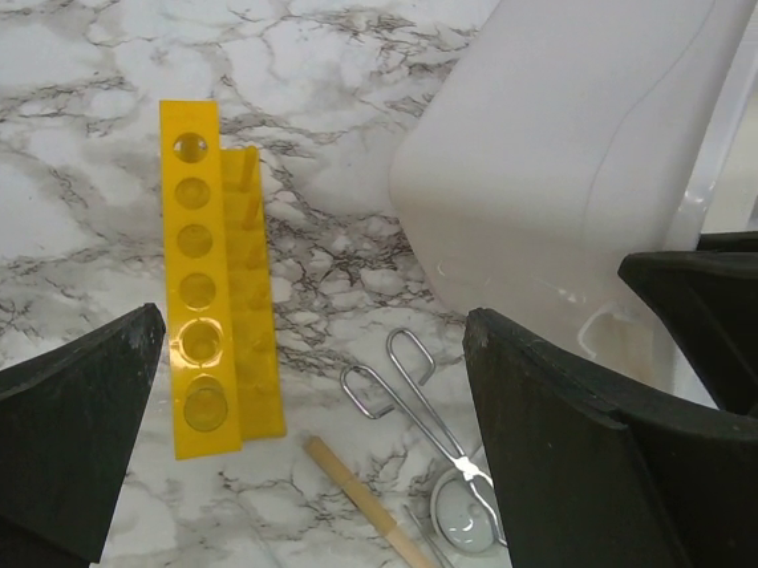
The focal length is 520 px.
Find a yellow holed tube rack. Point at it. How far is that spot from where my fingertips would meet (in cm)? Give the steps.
Where the fingertips would meet: at (314, 321), depth ≈ 14.9 cm
Yellow holed tube rack: at (225, 388), depth ≈ 31.2 cm
Forward = object depth − fingertip depth = 31.2 − 14.9 = 16.3 cm
Right of the fingertips ≈ -6.1 cm
Down from the fingertips ≈ 6.1 cm
Distance = √(forward² + right² + down²) = √(16.3² + (-6.1)² + 6.1²) = 18.4 cm
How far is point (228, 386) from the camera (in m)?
0.313
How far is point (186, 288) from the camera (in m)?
0.322
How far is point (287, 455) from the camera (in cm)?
39.7
